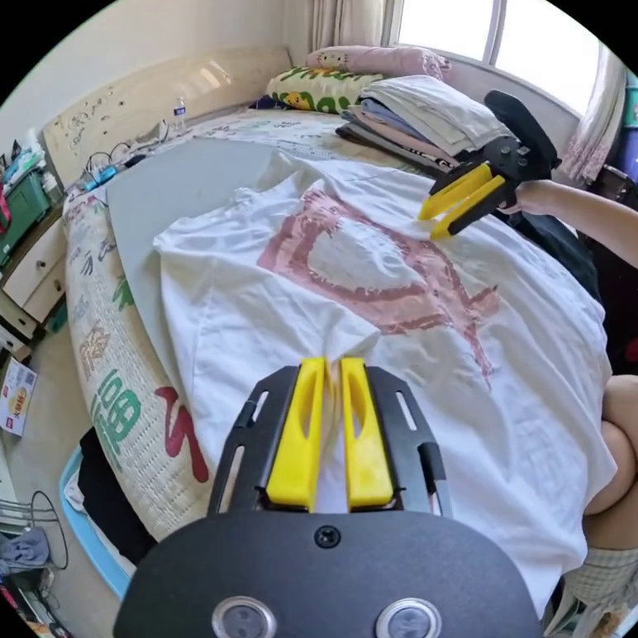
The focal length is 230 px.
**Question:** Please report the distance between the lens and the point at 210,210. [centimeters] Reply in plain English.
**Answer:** Around 34.5 cm.

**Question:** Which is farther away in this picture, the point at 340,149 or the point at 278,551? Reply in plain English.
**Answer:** The point at 340,149 is deeper.

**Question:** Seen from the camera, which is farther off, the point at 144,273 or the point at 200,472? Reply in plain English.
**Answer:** The point at 144,273 is the farther one.

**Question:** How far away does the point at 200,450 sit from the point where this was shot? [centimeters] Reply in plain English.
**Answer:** Close to 15.6 cm.

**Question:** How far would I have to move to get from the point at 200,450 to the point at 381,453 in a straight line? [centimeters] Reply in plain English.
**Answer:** ~16.2 cm

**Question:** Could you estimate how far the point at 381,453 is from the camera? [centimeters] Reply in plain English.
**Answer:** It's about 6.5 cm away.

